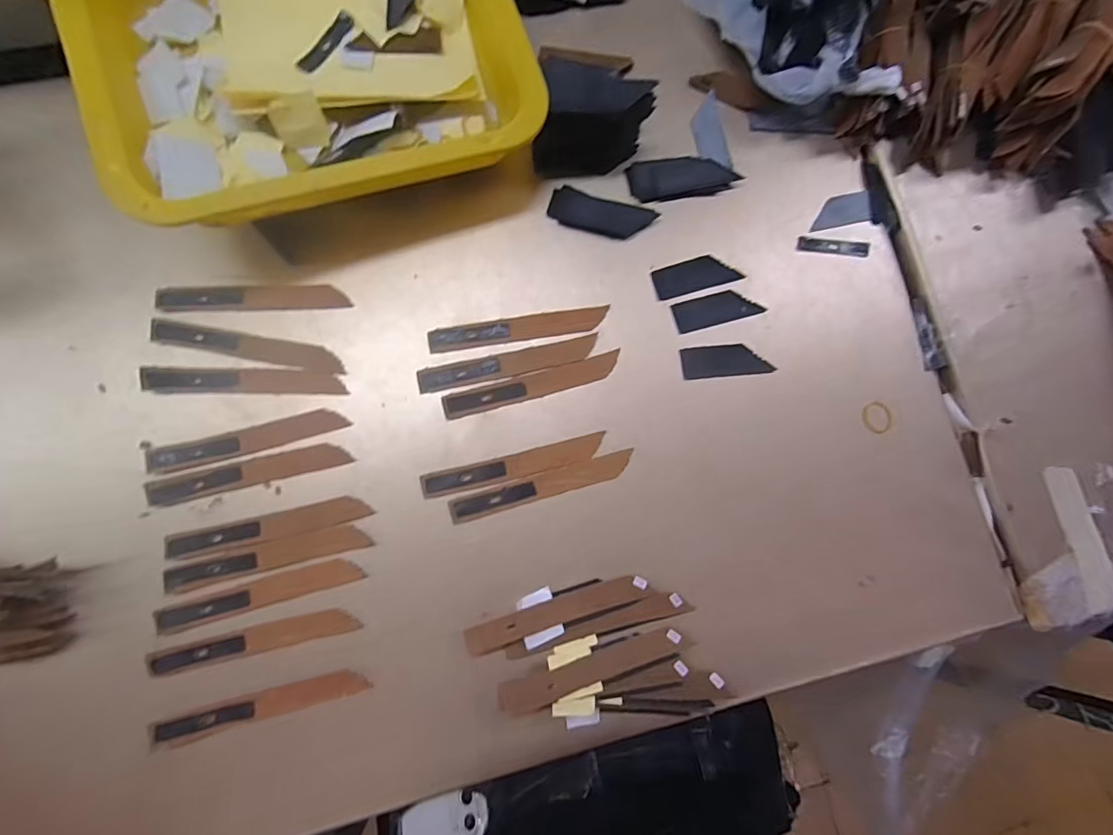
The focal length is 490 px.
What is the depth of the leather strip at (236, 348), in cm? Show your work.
Opposite edges: (150, 329), (342, 363)
Real span ≈ 13.1 cm
Apparent span = √((342 - 150)² + (363 - 329)²) = 195 px
Distance from the camera = focal length × real span / apparent span = 490 × 13.1 / 195 = 32.9 cm
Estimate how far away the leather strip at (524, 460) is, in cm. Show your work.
Opposite edges: (421, 488), (600, 445)
Real span ≈ 12.4 cm
Apparent span = √((600 - 421)² + (488 - 445)²) = 184 px
Distance from the camera = focal length × real span / apparent span = 490 × 12.4 / 184 = 33.0 cm
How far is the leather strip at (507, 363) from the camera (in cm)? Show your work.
Opposite edges: (417, 382), (593, 347)
Real span ≈ 12.4 cm
Apparent span = √((593 - 417)² + (382 - 347)²) = 179 px
Distance from the camera = focal length × real span / apparent span = 490 × 12.4 / 179 = 33.9 cm
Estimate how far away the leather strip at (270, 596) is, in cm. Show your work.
Opposite edges: (155, 623), (357, 565)
Real span ≈ 13.3 cm
Apparent span = √((357 - 155)² + (623 - 565)²) = 210 px
Distance from the camera = focal length × real span / apparent span = 490 × 13.3 / 210 = 31.0 cm
